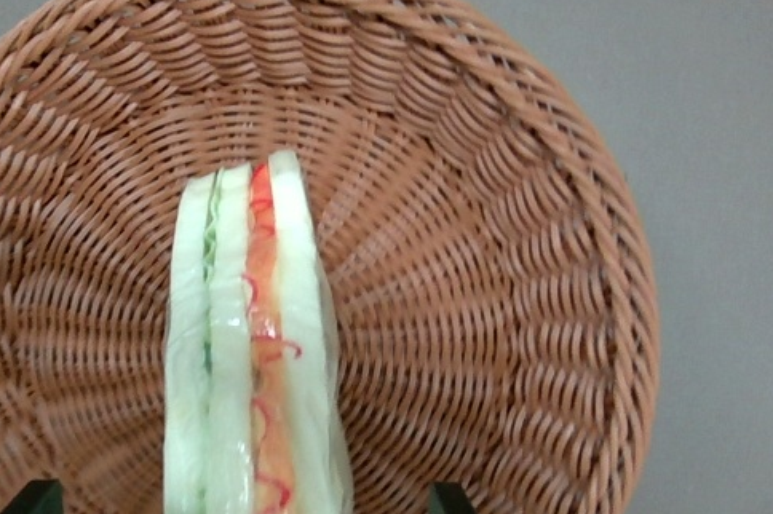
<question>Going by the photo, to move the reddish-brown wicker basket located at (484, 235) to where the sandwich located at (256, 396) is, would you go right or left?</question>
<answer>left</answer>
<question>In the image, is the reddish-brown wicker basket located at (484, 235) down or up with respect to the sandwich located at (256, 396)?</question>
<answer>up</answer>
